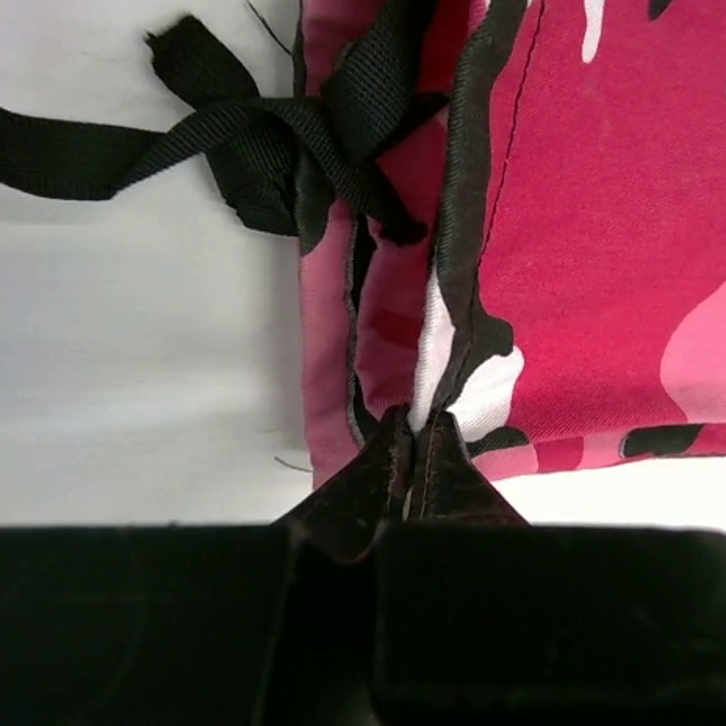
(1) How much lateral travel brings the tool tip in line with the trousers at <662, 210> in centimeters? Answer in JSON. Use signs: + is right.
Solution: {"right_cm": 6.9}
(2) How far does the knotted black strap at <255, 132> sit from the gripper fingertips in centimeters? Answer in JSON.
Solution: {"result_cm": 7.7}
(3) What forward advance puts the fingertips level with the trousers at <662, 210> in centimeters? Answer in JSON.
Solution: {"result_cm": 6.8}
